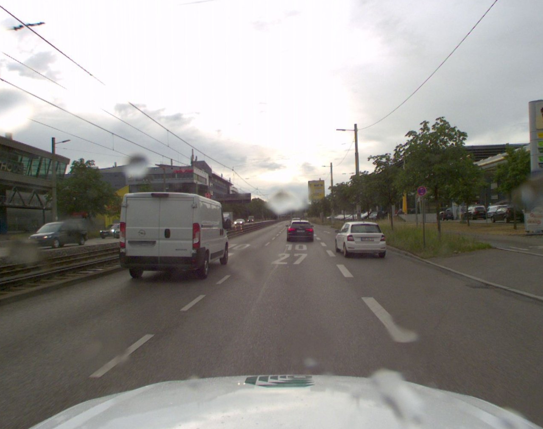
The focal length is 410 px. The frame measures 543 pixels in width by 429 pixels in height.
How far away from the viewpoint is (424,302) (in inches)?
306

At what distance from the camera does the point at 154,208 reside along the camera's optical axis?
31.3ft

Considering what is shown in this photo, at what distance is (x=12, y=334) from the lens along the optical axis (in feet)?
18.1

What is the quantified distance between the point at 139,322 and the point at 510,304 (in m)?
6.50

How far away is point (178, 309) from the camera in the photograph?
710 centimetres

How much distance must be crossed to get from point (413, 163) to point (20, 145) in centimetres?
7015

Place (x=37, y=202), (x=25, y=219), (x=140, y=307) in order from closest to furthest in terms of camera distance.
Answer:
1. (x=140, y=307)
2. (x=37, y=202)
3. (x=25, y=219)

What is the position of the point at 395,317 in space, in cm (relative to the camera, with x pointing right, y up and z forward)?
(197, -162, 653)

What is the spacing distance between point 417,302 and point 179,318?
4.36 m

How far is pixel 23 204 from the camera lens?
66.9 meters

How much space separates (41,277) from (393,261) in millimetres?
11896

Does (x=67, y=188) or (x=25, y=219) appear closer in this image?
(x=67, y=188)

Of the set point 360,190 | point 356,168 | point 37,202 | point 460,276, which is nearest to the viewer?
point 460,276

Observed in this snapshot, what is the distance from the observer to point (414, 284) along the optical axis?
988 cm

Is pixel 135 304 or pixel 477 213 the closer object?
pixel 135 304

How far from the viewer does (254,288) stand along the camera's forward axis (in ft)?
31.0

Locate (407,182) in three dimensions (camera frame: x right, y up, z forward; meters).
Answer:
(6.28, 1.44, 18.93)

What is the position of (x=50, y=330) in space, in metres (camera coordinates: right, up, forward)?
(-3.12, -1.61, 5.79)

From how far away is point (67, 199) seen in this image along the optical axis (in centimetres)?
5131

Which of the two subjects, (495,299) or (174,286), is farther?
(174,286)

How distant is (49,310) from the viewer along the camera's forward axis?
279 inches

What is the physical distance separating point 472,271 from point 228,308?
7815 millimetres

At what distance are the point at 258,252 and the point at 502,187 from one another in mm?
17669
